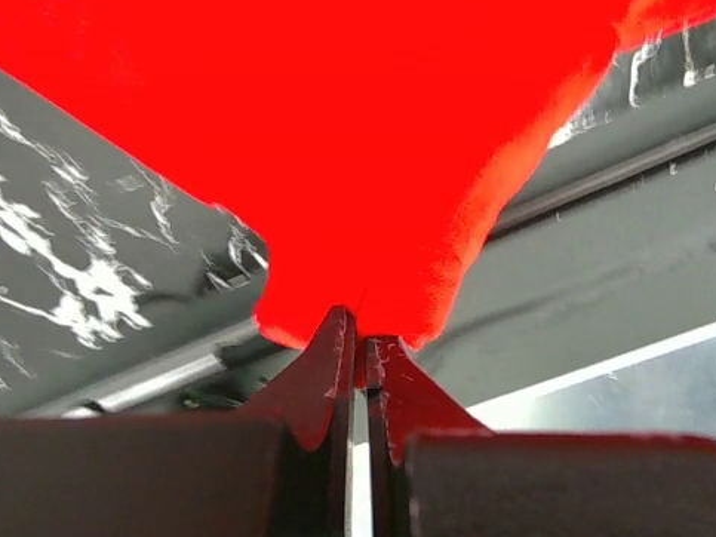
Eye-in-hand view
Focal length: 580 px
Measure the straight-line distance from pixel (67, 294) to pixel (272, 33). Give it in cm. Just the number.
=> 20.0
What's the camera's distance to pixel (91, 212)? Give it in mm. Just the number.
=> 313
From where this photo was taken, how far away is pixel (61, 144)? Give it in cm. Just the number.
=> 28.9
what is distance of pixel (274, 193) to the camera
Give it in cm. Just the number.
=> 30.7
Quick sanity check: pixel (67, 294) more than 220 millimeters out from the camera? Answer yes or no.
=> Yes
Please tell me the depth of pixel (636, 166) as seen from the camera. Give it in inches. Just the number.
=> 11.5
